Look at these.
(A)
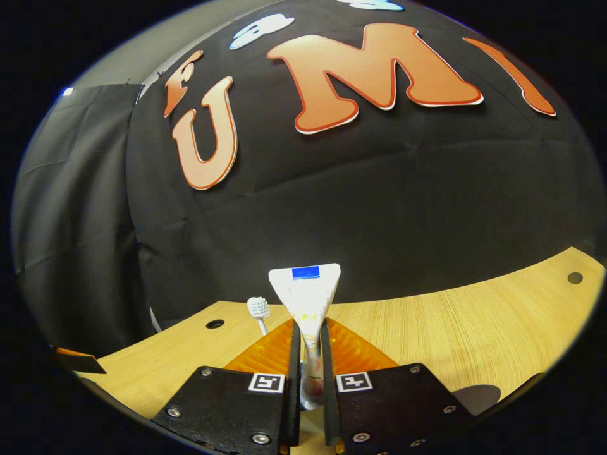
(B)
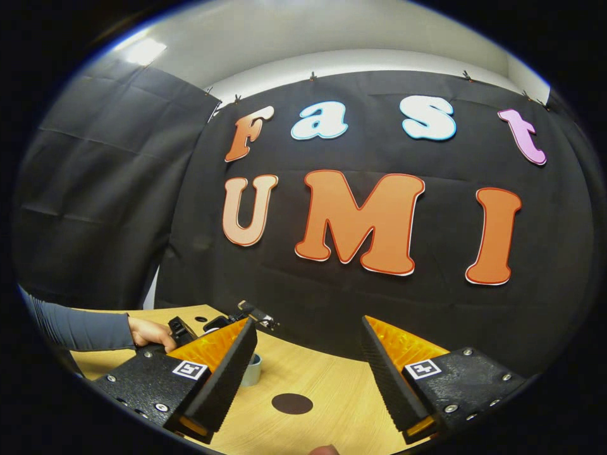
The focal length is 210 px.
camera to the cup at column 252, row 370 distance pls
0.340 m.
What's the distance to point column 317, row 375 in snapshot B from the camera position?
0.406 m.
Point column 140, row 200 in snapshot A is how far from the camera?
0.565 m.
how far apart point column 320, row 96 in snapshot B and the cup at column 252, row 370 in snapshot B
1.077 m.
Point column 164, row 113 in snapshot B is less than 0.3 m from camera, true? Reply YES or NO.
NO.
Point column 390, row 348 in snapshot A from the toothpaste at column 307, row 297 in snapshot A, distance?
0.186 m.
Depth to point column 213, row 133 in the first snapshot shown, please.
0.412 m.
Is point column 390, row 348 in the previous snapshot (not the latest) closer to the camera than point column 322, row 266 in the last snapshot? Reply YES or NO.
YES.
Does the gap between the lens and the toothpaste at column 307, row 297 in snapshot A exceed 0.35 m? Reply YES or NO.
NO.
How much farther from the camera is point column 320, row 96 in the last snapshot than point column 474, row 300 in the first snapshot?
0.476 m.
